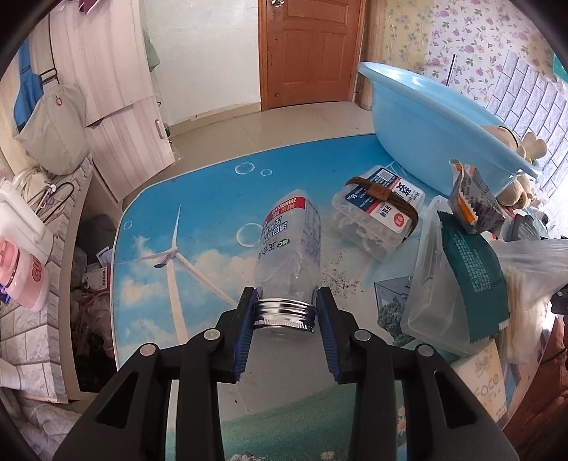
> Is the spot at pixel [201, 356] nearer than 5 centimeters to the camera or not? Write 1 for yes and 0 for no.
0
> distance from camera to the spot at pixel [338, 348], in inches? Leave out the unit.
2.8
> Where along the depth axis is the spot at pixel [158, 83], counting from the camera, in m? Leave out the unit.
0.920
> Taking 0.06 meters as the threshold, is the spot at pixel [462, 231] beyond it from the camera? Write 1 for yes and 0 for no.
1
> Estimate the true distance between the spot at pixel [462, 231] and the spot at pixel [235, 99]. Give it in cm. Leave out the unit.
159.4
